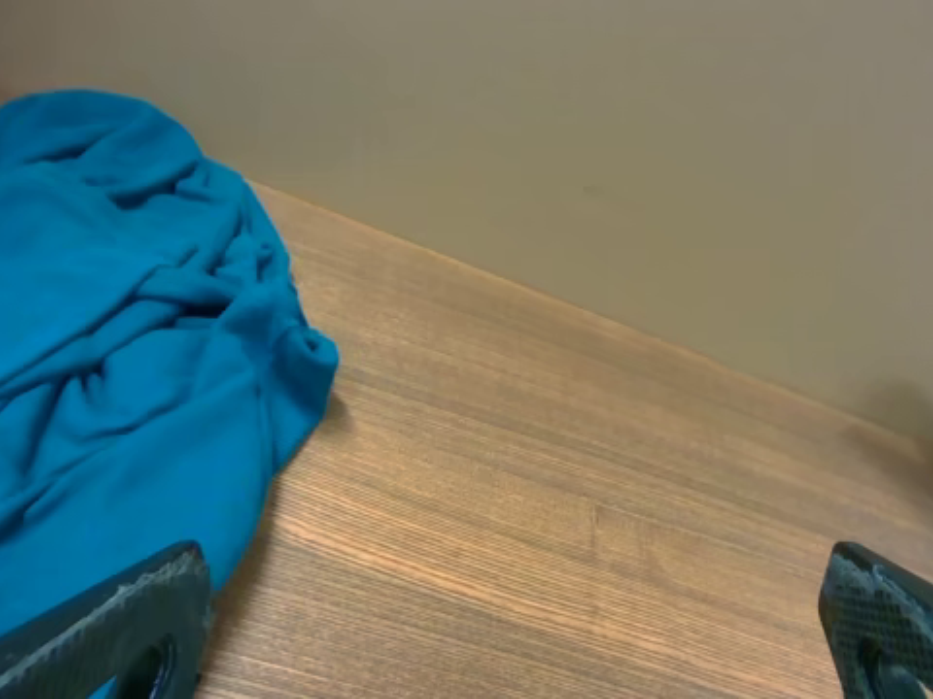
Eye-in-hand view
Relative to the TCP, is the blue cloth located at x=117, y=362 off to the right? No
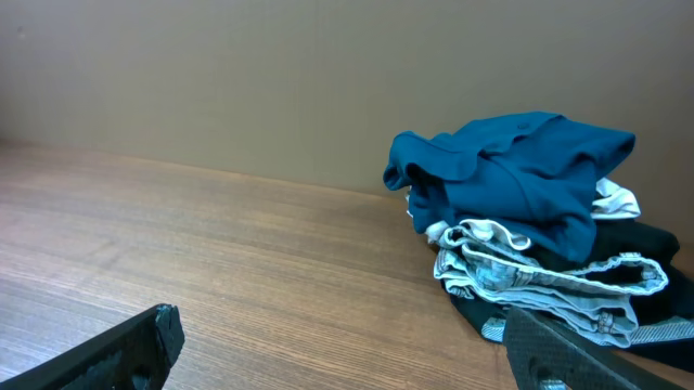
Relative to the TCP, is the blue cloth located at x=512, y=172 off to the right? Yes
